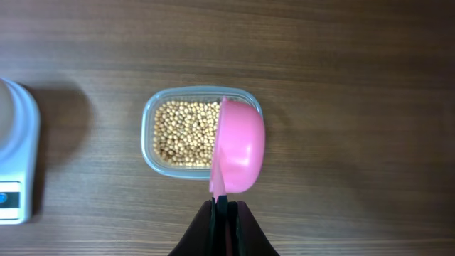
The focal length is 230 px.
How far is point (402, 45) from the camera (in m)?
0.411
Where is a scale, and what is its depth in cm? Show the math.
Position in the image: (19, 113)
Edges: (19, 85), (19, 222)
Apparent size = 222 - 85 = 137 px
Actual size ≈ 20.6 cm
Depth = focal length · actual size / apparent size = 230 · 20.6 / 137 = 34.6 cm
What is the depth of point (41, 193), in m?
0.354
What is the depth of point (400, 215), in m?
0.364
